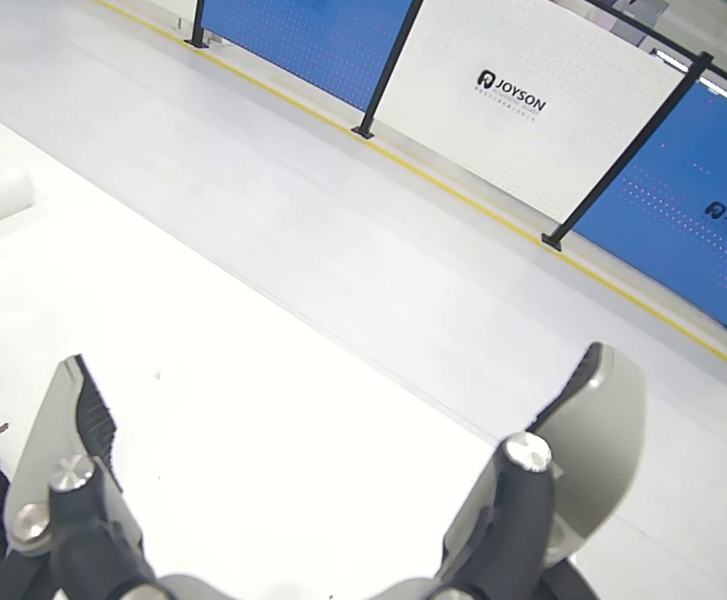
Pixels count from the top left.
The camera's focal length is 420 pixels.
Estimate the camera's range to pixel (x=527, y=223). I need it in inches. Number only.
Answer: 109.8
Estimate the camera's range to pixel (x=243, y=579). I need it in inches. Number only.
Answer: 11.9
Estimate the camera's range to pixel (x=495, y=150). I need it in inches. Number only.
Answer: 103.8
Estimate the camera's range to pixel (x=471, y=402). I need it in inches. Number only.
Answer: 57.4
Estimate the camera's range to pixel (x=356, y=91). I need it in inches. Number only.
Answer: 105.6
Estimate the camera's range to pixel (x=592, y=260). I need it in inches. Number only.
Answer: 110.5
